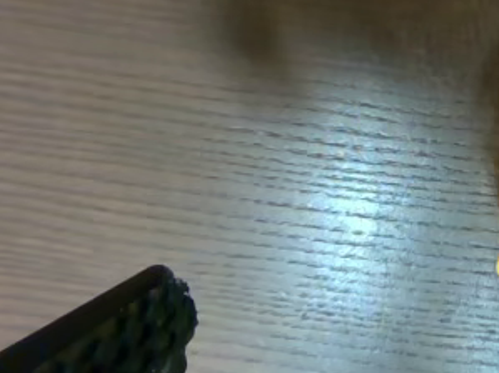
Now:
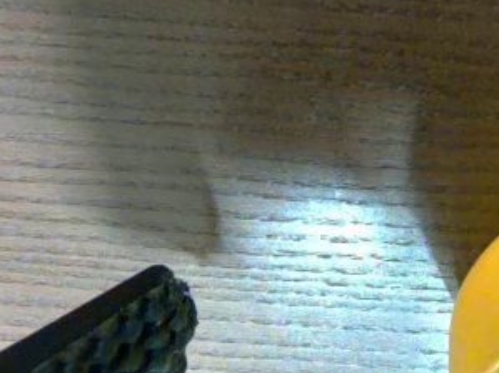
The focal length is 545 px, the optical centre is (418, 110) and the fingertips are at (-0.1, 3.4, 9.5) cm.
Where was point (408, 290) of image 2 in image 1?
[465, 197]
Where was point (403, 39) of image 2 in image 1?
[478, 18]
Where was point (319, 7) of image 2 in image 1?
out of view
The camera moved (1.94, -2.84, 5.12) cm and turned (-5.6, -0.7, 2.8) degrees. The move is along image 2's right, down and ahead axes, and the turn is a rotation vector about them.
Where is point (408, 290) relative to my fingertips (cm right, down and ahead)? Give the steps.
Same point in image 1: (465, 197)
Lens distortion: small
Corrected for the turn = (465, 197) rotated by (5.6, 0.7, -2.8) degrees = (474, 141)
Parallax in y = 141 - 290 = -149 px
Pixels from centre = 141 - 110 = 31 px
Depth = (focal length × move down - pixels from centre × move ahead) / parallax = (545 × (-2.84) - 31 × 5.12) / (-149) = (-1547.8 - 158.72) / (-149) = -1706.52 / (-149) = 11.5 cm
Right of the camera = (x - centre x) × depth / focal length = (408 - 418) × 11.5 / 545 = -0.2 cm
Down from the camera = (y - centre y) × depth / focal length = (290 - 110) × 11.5 / 545 = 3.8 cm
Offset = (right, down, depth) - fingertips = (-0.2, 3.8, 11.5) - (-0.1, 3.4, 9.5) = (-0.1, 0.4, 2.0) cm
Between the fingers? no
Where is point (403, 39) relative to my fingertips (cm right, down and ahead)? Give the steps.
Same point in image 1: (478, 18)
Lens distortion: small
Corrected for the turn = (478, 18) rotated by (5.6, 0.7, -2.8) degrees = (480, -41)
Parallax in y = -41 - 39 = -80 px
Pixels from centre = -41 - 110 = -151 px
Depth = (focal length × move down - pixels from centre × move ahead) / parallax = (545 × (-2.84) - (-151) × 5.12) / (-80) = (-1547.8 - (-773.12)) / (-80) = -774.68 / (-80) = 9.7 cm
Right of the camera = (x - centre x) × depth / focal length = (403 - 418) × 9.7 / 545 = -0.3 cm
Down from the camera = (y - centre y) × depth / focal length = (39 - 110) × 9.7 / 545 = -1.3 cm
Offset = (right, down, depth) - fingertips = (-0.3, -1.3, 9.7) - (-0.1, 3.4, 9.5) = (-0.2, -4.7, 0.2) cm
Between the fingers? no
